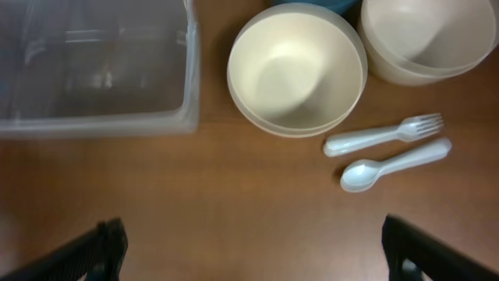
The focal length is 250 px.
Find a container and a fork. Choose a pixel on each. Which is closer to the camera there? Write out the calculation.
Container: pixel (99, 55), depth ≈ 40.3 cm
Fork: pixel (422, 126), depth ≈ 35.8 cm
Comparison: 35.8 < 40.3
Closer: fork
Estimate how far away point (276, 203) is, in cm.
34.7
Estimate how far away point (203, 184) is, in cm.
35.6
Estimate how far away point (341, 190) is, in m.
0.348
